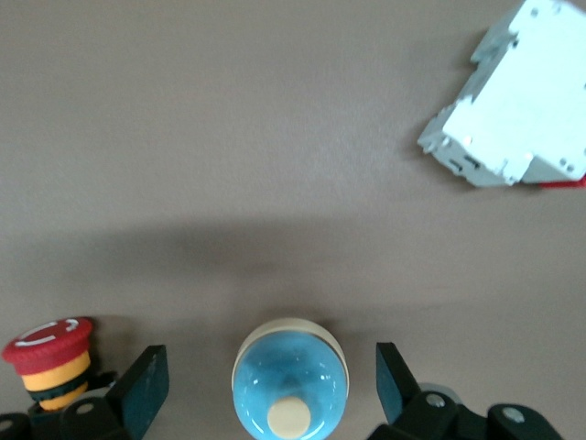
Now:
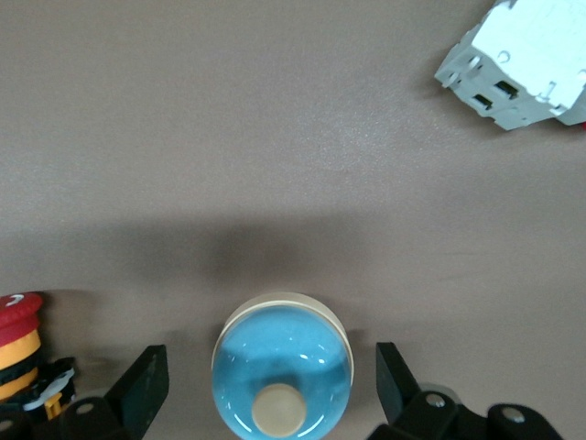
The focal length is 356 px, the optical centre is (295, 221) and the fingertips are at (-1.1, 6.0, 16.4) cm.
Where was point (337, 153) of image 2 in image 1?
[337, 197]
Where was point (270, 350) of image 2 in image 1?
[281, 369]
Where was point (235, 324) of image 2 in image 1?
[252, 346]
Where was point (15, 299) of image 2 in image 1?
[71, 324]
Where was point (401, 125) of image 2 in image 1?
[390, 180]
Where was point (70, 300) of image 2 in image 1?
[113, 324]
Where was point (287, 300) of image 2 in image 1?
[294, 325]
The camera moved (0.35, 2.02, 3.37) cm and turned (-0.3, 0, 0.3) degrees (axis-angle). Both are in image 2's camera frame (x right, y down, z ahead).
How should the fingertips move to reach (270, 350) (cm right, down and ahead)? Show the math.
In image 1: (281, 369)
Lens distortion: small
With the camera's turn undone = (281, 369) rotated by (0.3, 0, -0.3) degrees = (282, 367)
Parallax in y = 367 - 350 = 17 px
Pixels from centre = 367 - 221 = 146 px
Depth = (focal length × move down - pixels from centre × move ahead) / parallax = (356 × 2.02 - 146 × 3.37) / 17 = (719.12 - 492.02) / 17 = 227.1 / 17 = 13.4 cm
Right of the camera = (x - centre x) × depth / focal length = (270 - 295) × 13.4 / 356 = -0.9 cm
Down from the camera = (y - centre y) × depth / focal length = (350 - 221) × 13.4 / 356 = 4.9 cm
From the fingertips = (right, down, depth) - fingertips = (-0.9, 4.9, 13.4) - (-1.1, 6.0, 16.4) = (0.2, -1.1, -3.0) cm
Is that point where the fingertips would close? maybe
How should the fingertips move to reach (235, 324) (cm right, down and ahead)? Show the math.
In image 1: (252, 346)
Lens distortion: small
With the camera's turn undone = (252, 346) rotated by (0.3, 0, -0.3) degrees = (253, 344)
Parallax in y = 344 - 324 = 20 px
Pixels from centre = 344 - 221 = 123 px
Depth = (focal length × move down - pixels from centre × move ahead) / parallax = (356 × 2.02 - 123 × 3.37) / 20 = (719.12 - 414.51) / 20 = 304.61 / 20 = 15.2 cm
Right of the camera = (x - centre x) × depth / focal length = (235 - 295) × 15.2 / 356 = -2.6 cm
Down from the camera = (y - centre y) × depth / focal length = (324 - 221) × 15.2 / 356 = 4.4 cm
From the fingertips = (right, down, depth) - fingertips = (-2.6, 4.4, 15.2) - (-1.1, 6.0, 16.4) = (-1.5, -1.6, -1.2) cm
Is that point where the fingertips would close? maybe
